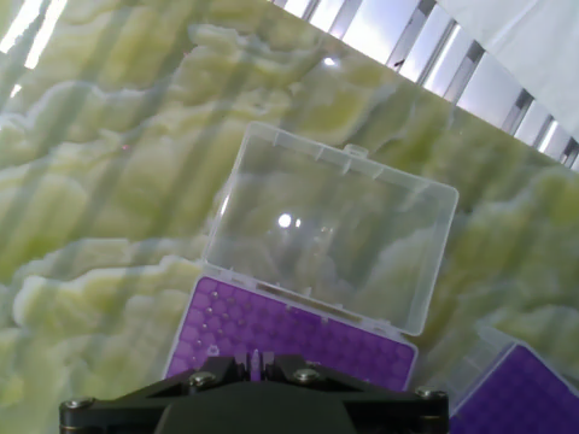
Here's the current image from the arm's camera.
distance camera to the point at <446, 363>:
33.6 centimetres
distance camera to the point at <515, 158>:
33.6 centimetres
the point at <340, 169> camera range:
33.0 centimetres
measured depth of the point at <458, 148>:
33.4 centimetres
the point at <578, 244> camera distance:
33.9 centimetres
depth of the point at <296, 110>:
32.8 centimetres
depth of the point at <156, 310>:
32.5 centimetres
